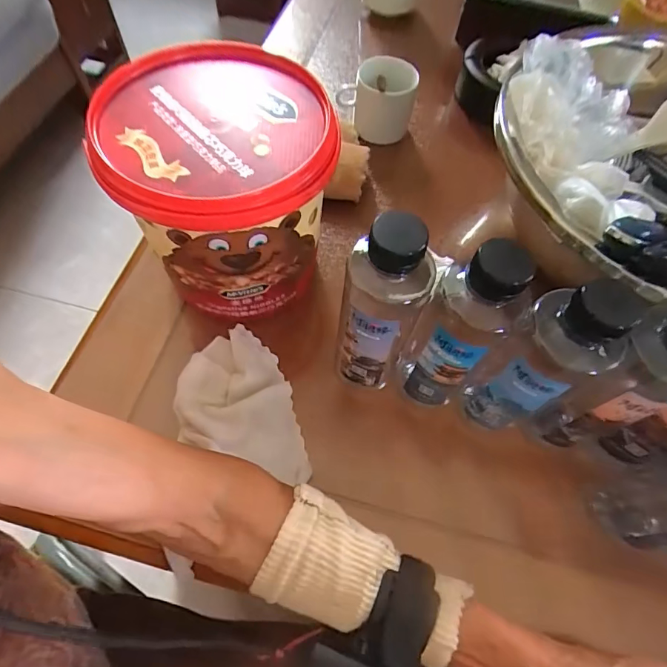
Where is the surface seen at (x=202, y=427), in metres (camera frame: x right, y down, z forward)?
(-0.102, 0.073, 0.333)

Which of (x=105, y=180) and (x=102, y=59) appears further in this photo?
(x=102, y=59)

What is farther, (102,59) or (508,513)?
(102,59)

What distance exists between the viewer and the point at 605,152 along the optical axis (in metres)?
0.418

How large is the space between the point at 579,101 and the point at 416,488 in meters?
0.450

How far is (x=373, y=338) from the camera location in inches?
11.27

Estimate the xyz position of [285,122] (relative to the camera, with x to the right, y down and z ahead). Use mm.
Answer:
(-33, -147, 297)

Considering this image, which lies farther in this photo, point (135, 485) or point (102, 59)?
point (102, 59)

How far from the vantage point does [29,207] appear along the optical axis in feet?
3.622

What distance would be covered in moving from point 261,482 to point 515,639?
0.174 m

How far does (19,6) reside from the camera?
2.637ft

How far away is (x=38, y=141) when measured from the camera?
1.122 m

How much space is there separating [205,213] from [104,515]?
0.175 meters

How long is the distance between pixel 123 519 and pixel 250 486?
0.246 feet

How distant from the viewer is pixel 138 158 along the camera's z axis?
27.1 centimetres

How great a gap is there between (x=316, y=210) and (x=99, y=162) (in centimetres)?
14.7

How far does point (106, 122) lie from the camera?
0.280m

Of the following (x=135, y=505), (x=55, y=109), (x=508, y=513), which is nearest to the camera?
(x=135, y=505)

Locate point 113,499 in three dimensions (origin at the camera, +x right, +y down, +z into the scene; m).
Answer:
(-0.112, 0.084, 0.217)

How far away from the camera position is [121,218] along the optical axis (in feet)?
3.344

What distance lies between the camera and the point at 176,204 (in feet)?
0.841

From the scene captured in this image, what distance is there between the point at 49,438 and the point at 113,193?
15.2 cm

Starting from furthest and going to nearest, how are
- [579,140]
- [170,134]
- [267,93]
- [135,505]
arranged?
1. [579,140]
2. [267,93]
3. [170,134]
4. [135,505]
